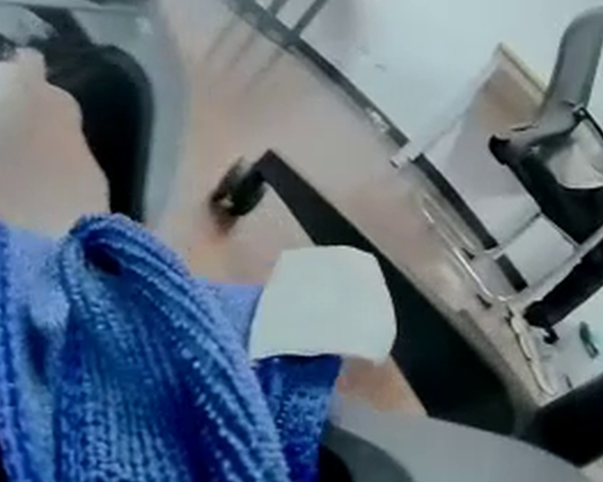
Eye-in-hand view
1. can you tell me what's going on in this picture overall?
it's a tilted, slightly blurry view of a room with a brownish floor and pale walls. a blue knitted fabric fills the lower left, with a flat white piece beside it. there's a chair with a metal frame over on the right.
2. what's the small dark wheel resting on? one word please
floor
3. Please determine whether the surface at (221, 143) is closer to the camera than the surface at (489, 242). Reply YES or NO.
YES.
4. I'd like the distance from the camera to the cloth seen at (124, 425). I need it in m.
0.059 m.
5. How far does the camera sit from the surface at (26, 92)? I need it in m.
0.260 m.
6. Is the surface at (147, 49) nearer to the camera than the surface at (184, 425), or the other way round?
The surface at (184, 425).
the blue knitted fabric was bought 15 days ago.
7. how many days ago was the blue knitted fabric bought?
it was bought 15 days ago.
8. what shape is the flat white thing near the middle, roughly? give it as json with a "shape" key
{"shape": "rounded square"}
